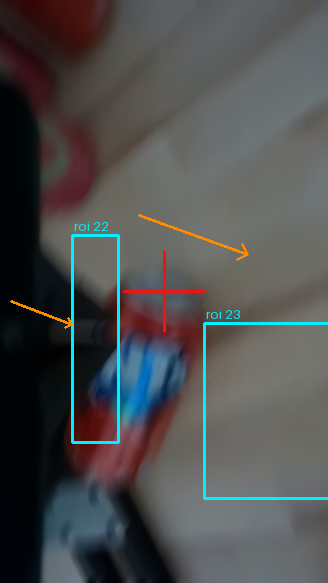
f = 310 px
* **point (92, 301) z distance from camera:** 0.080m
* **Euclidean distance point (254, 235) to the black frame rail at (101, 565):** 0.290m
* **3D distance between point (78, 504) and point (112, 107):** 0.299m
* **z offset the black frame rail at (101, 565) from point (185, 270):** 0.045m
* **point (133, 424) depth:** 0.160m
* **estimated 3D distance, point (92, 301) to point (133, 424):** 0.104m
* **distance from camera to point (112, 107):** 0.212m
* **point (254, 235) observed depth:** 0.187m
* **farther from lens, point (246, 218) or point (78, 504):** point (78, 504)
